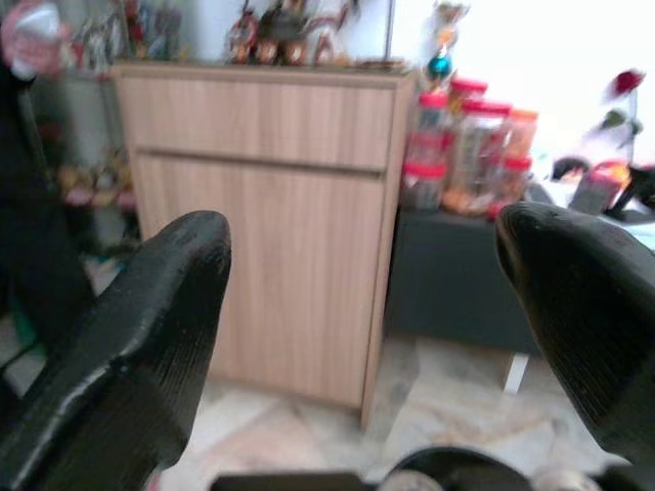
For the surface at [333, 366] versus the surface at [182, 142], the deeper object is the surface at [333, 366].
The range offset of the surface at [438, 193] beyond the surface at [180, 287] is 92 cm.
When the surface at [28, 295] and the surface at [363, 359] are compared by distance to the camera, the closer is the surface at [28, 295].
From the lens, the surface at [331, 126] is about 77 cm away.
